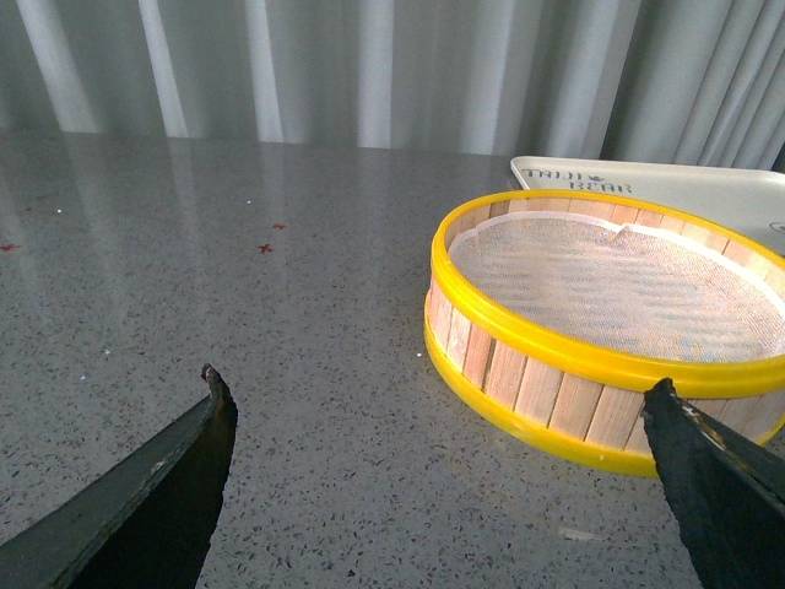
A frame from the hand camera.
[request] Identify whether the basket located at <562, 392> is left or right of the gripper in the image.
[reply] Right.
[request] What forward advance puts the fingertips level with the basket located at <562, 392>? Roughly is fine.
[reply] 0.10 meters.
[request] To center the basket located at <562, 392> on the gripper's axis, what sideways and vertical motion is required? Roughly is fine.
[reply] Right 0.07 meters, down 0.08 meters.
